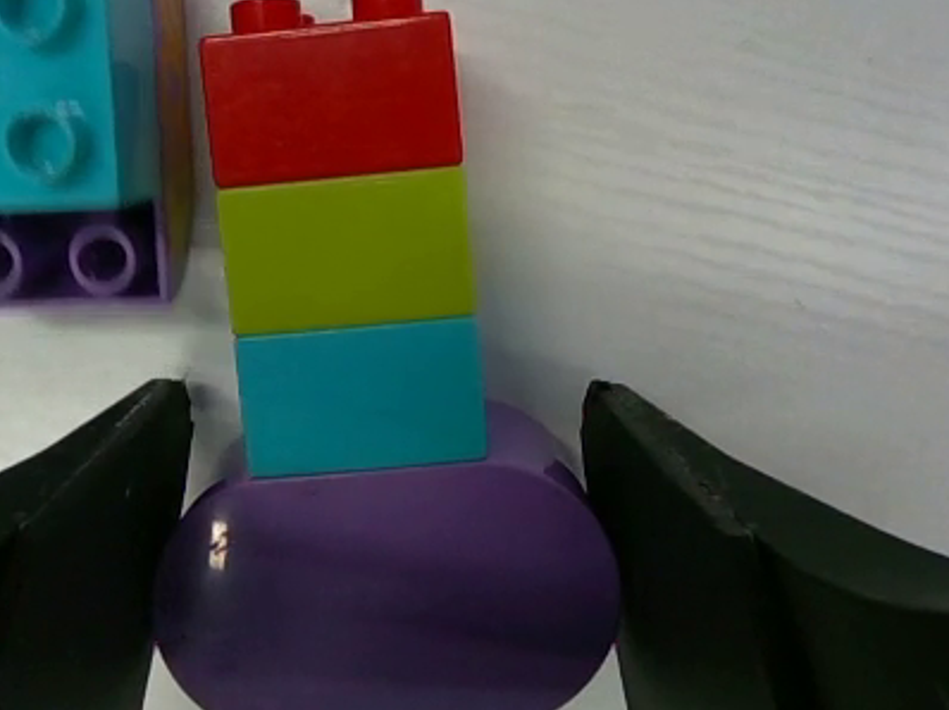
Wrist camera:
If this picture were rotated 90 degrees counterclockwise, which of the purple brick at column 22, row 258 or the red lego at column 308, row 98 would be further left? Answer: the red lego
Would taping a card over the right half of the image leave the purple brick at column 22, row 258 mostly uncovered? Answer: yes
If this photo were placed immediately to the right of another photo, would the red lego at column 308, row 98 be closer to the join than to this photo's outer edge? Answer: yes
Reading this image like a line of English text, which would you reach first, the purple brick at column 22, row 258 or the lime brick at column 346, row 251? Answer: the purple brick
